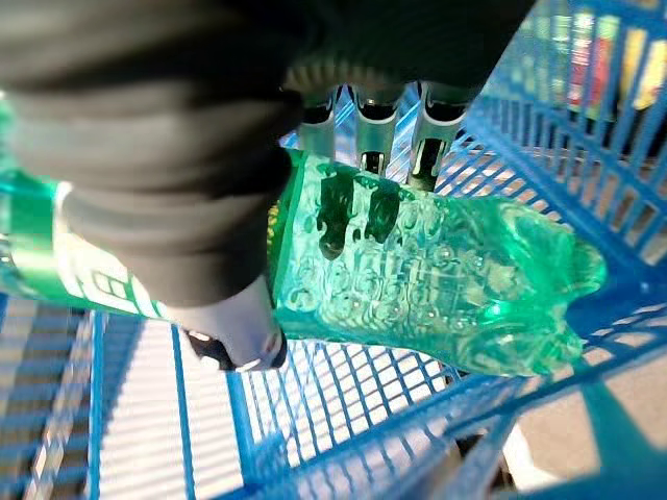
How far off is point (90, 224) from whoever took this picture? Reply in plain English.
As far as I can tell, point (90, 224) is 2.3 inches from the camera.
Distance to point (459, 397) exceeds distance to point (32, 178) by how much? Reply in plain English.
From the camera, point (459, 397) is more distant than point (32, 178) by 3.7 inches.
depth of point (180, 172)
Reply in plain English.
The depth at point (180, 172) is 1.9 inches.
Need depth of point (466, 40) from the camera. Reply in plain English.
Along the camera's viewing axis, point (466, 40) is 2.5 inches out.
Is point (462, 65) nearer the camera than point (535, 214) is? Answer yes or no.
Yes
